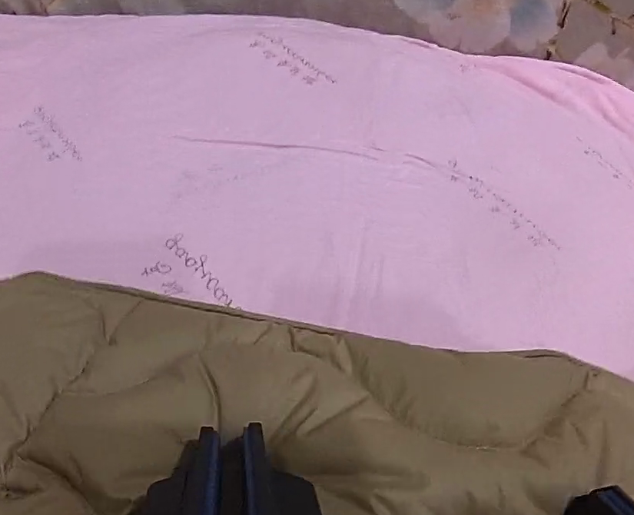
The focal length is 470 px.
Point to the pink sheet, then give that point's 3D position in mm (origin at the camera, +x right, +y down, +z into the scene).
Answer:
(153, 164), at (-111, -66, 310)

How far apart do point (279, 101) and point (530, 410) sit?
0.315 meters

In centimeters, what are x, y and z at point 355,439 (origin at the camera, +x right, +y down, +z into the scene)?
(1.1, 4.6, 11.4)

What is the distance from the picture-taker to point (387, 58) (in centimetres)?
45.3

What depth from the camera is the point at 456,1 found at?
1.611 feet

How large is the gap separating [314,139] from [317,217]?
0.086 m

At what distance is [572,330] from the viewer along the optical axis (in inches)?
10.16

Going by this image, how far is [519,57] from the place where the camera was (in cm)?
54.1

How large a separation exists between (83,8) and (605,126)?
0.657m

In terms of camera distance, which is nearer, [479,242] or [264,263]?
[264,263]

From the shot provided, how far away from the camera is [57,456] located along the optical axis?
0.106 metres

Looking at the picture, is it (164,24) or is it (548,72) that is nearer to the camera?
(164,24)

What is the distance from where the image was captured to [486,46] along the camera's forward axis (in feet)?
1.765

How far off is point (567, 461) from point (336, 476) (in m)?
0.069

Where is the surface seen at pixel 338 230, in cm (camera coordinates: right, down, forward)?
(1.3, -1.6, 28.6)

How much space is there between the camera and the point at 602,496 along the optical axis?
0.099 metres

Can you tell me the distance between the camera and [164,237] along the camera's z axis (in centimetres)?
26.1

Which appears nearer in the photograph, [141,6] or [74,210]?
[74,210]

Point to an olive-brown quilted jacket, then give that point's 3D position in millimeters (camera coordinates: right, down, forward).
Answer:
(47, 433), at (-75, 49, 111)
